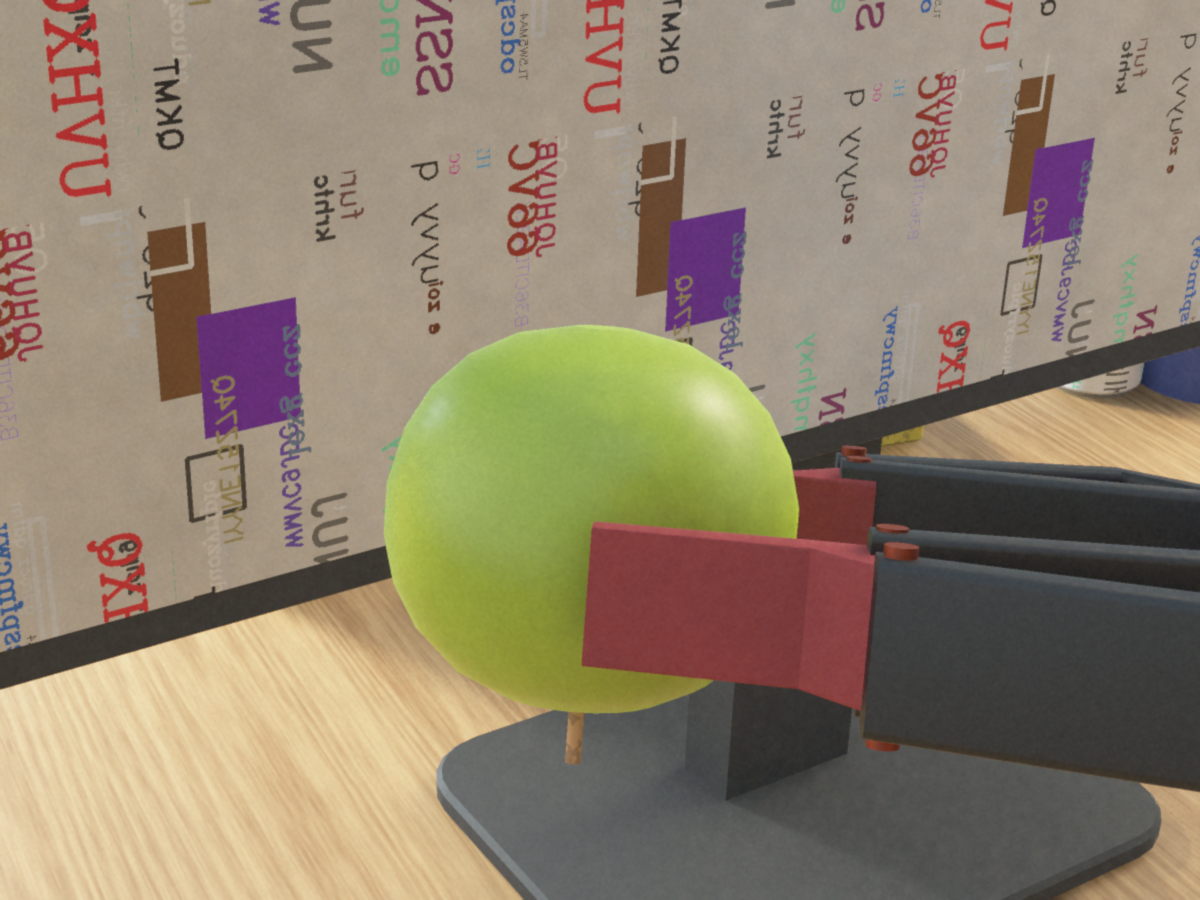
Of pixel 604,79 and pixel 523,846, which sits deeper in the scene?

pixel 523,846

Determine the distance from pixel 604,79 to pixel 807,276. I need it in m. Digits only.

0.104

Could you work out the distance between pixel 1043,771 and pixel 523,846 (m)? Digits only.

0.193

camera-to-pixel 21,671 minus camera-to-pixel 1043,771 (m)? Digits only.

-0.209

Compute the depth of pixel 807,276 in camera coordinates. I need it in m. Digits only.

0.577

